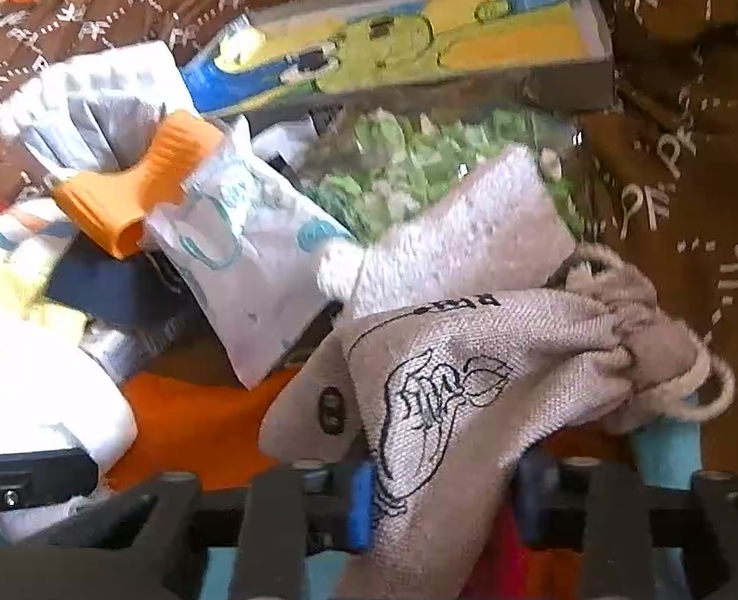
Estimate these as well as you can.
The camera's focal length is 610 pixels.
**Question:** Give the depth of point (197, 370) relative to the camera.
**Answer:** The camera is separated from point (197, 370) by 0.267 m.

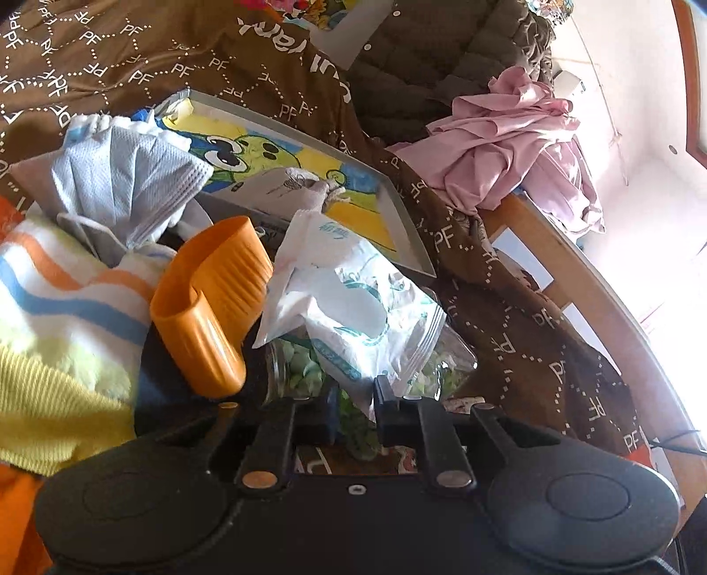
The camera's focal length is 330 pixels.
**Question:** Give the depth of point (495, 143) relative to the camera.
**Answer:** The camera is separated from point (495, 143) by 0.523 m.

